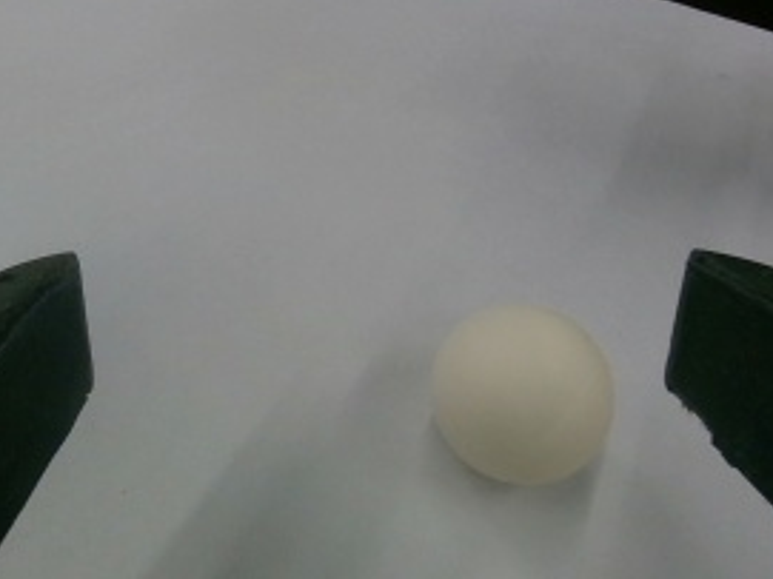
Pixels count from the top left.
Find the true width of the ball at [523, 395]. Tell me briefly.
4.0 centimeters, roughly.
